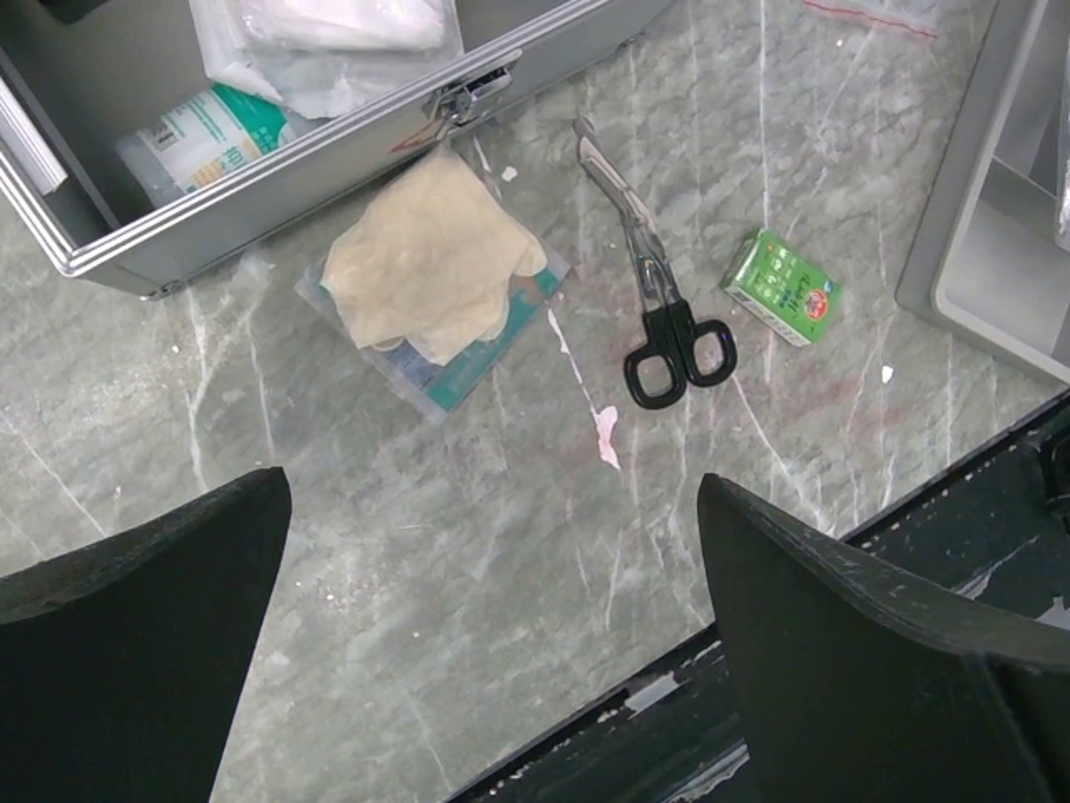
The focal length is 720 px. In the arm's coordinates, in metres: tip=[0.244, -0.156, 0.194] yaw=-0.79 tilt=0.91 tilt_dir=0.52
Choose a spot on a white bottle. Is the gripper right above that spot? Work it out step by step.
White bottle: at (223, 129)
Going straight down, the gripper lands at: (376, 433)
Error right in the image ≈ -0.061 m
Error up in the image ≈ 0.109 m
Image right, in the arm's axes = (cos(yaw), sin(yaw)) = (cos(-0.79), sin(-0.79)) = (0.704, -0.710)
Image up, in the arm's axes = (-sin(yaw), cos(yaw)) = (0.710, 0.704)
Move = error right × image right + error up × image up = -0.061 × (0.704, -0.710) + 0.109 × (0.710, 0.704) = (0.034, 0.120) m
Goal = tip + move = (0.244, -0.156) + (0.034, 0.120) = (0.278, -0.036) m
Length of the move = √(0.034² + 0.120²) = 0.125 m
Lined up (within 0.02 m)? 0.125 ≥ 0.02, so no
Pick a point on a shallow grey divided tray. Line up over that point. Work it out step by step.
Shallow grey divided tray: at (997, 285)
Going straight down, the gripper lands at: (376, 433)
Error right in the image ≈ 0.364 m
Error up in the image ≈ 0.087 m
Image right, in the arm's axes = (cos(yaw), sin(yaw)) = (cos(-0.79), sin(-0.79)) = (0.704, -0.710)
Image up, in the arm's axes = (-sin(yaw), cos(yaw)) = (0.710, 0.704)
Move = error right × image right + error up × image up = 0.364 × (0.704, -0.710) + 0.087 × (0.710, 0.704) = (0.318, -0.197) m
Goal = tip + move = (0.244, -0.156) + (0.318, -0.197) = (0.562, -0.353) m
Length of the move = √(0.318² + (-0.197)²) = 0.374 m
Already lined up (within 0.02 m)? 0.374 ≥ 0.02, so no
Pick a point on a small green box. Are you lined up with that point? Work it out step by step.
Small green box: at (784, 291)
Going straight down, the gripper lands at: (376, 433)
Error right in the image ≈ 0.198 m
Error up in the image ≈ 0.071 m
Image right, in the arm's axes = (cos(yaw), sin(yaw)) = (cos(-0.79), sin(-0.79)) = (0.704, -0.710)
Image up, in the arm's axes = (-sin(yaw), cos(yaw)) = (0.710, 0.704)
Move = error right × image right + error up × image up = 0.198 × (0.704, -0.710) + 0.071 × (0.710, 0.704) = (0.190, -0.091) m
Goal = tip + move = (0.244, -0.156) + (0.190, -0.091) = (0.434, -0.247) m
Length of the move = √(0.190² + (-0.091)²) = 0.211 m
Lined up (within 0.02 m)? 0.211 ≥ 0.02, so no
